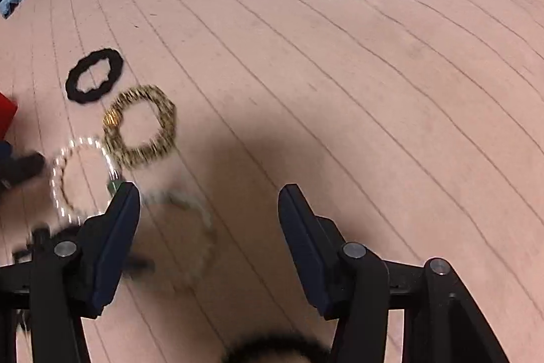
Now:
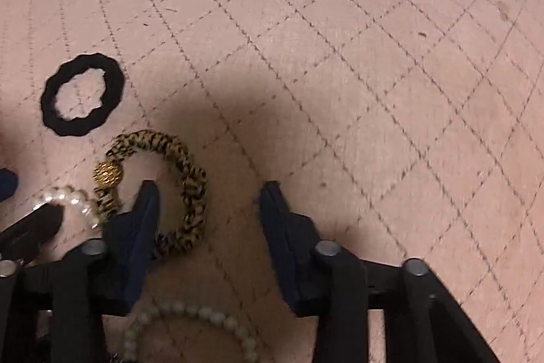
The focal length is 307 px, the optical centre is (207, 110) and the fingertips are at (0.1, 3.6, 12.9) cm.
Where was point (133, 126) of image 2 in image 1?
[129, 87]
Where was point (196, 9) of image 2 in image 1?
[171, 11]
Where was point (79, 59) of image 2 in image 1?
[92, 54]
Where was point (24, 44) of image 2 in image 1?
[49, 55]
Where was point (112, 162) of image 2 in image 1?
[115, 110]
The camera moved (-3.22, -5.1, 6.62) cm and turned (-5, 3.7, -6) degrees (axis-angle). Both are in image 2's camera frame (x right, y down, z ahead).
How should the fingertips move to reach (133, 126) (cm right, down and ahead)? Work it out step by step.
In image 1: (129, 87)
Lens distortion: small
Corrected for the turn = (129, 87) rotated by (5, -3.7, 6) degrees = (111, 50)
Parallax in y = 50 - 126 = -76 px
Pixels from centre = 50 - 110 = -60 px
Depth = (focal length · move down - pixels from centre · move ahead) / parallax = (307 · (-5.1) - (-60) · 6.62) / (-76) = (-1565.7 - (-397.2)) / (-76) = -1168.5 / (-76) = 15.4 cm
Right of the camera = (x - centre x) · depth / focal length = (133 - 207) · 15.4 / 307 = -3.7 cm
Down from the camera = (y - centre y) · depth / focal length = (126 - 110) · 15.4 / 307 = 0.8 cm
From the fingertips = (right, down, depth) - fingertips = (-3.7, 0.8, 15.4) - (0.1, 3.6, 12.9) = (-3.8, -2.8, 2.5) cm
Between the fingers? no
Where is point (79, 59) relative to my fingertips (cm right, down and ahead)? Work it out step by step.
In image 1: (92, 54)
Lens distortion: too large to triangulate
Depth ≈ 18.0 cm
Right of the camera ≈ -8.1 cm
Down from the camera ≈ -3.2 cm
From the fingertips = (right, down, depth) - fingertips = (-8.1, -3.2, 18.0) - (0.1, 3.6, 12.9) = (-8.2, -6.8, 5.1) cm
Between the fingers? no
